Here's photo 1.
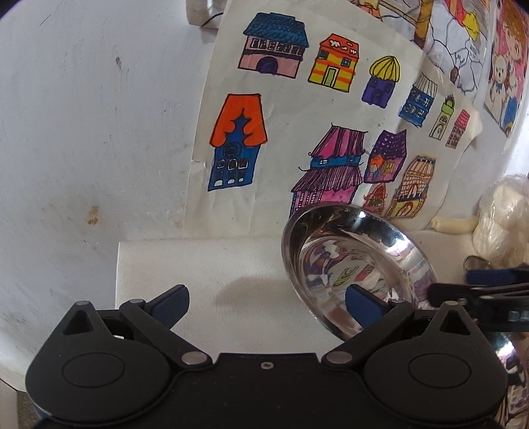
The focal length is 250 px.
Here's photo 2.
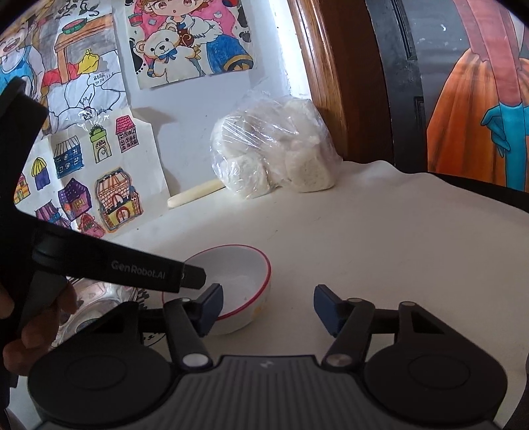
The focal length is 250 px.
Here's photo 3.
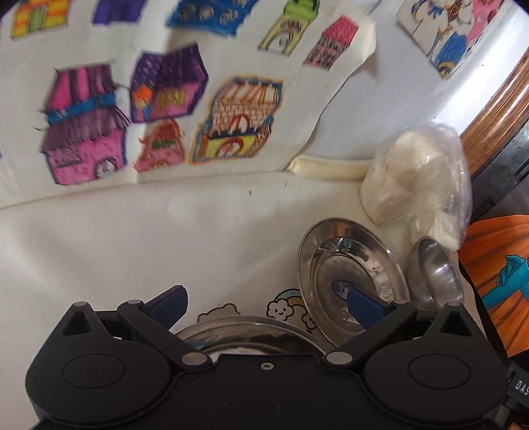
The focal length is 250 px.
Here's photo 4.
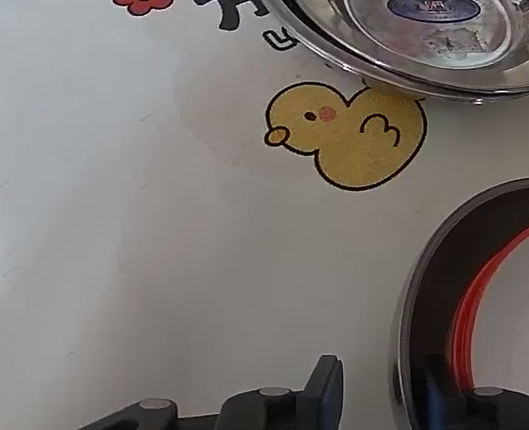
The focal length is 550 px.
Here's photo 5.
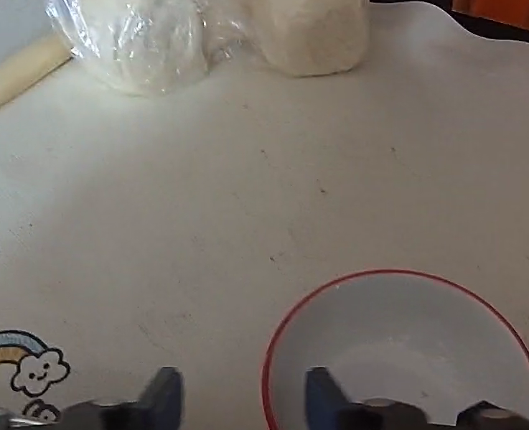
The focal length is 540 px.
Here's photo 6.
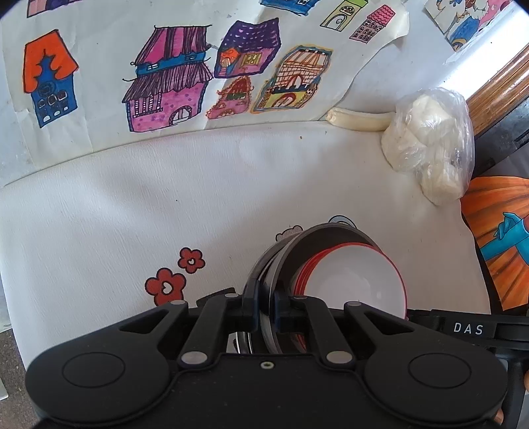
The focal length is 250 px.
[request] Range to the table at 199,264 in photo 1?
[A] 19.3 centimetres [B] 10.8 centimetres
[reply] [A]
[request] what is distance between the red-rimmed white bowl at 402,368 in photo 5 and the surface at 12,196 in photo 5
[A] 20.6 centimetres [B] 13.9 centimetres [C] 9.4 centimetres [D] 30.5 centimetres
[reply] [A]
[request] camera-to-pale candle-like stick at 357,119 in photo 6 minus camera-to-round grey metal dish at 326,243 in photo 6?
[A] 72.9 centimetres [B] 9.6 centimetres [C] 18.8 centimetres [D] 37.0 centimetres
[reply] [C]
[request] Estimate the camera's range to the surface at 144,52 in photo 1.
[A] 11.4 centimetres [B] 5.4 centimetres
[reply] [A]
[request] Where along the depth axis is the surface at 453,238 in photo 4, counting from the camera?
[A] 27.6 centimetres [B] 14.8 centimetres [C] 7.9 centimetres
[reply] [B]
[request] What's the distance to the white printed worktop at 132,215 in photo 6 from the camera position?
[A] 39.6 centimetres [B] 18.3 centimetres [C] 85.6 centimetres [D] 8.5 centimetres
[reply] [B]
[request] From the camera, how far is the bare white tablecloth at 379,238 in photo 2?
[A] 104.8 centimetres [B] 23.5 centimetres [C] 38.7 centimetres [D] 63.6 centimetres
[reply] [B]
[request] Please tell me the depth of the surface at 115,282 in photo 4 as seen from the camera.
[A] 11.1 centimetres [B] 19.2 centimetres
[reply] [B]
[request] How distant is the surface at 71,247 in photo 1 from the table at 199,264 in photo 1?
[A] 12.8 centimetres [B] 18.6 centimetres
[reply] [A]
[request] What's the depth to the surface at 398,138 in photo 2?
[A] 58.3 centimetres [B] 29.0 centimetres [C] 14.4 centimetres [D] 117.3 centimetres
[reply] [A]
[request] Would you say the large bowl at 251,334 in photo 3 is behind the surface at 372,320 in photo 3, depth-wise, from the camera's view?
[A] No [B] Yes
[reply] [B]
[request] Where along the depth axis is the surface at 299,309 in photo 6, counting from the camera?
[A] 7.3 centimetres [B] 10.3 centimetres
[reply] [B]
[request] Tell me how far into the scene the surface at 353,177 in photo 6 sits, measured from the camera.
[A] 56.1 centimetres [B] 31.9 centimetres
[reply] [B]
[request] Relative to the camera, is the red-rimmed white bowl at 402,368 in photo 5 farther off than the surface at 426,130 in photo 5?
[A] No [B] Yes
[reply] [A]
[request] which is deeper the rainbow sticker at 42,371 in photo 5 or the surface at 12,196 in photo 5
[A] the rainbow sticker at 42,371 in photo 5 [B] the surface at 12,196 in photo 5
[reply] [B]
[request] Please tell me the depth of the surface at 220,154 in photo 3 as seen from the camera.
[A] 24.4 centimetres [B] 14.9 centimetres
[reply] [A]
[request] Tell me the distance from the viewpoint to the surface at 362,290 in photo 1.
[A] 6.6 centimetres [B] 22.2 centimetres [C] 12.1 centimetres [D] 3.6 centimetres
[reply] [C]
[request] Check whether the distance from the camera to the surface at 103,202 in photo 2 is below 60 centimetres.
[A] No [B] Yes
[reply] [B]
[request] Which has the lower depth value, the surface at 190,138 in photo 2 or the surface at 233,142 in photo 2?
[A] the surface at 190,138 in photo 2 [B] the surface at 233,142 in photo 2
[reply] [B]
